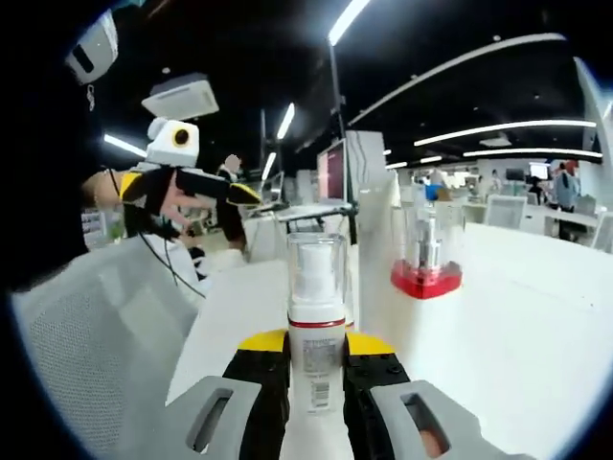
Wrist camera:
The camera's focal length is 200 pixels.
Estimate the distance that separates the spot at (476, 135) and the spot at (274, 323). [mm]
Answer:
6265 millimeters
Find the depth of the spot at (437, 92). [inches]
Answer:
97.6 inches
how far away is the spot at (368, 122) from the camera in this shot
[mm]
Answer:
4249 millimeters
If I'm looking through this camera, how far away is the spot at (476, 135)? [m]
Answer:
3.698 meters
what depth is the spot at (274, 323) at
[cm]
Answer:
27.5 centimeters
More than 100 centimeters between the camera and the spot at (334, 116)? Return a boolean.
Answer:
false
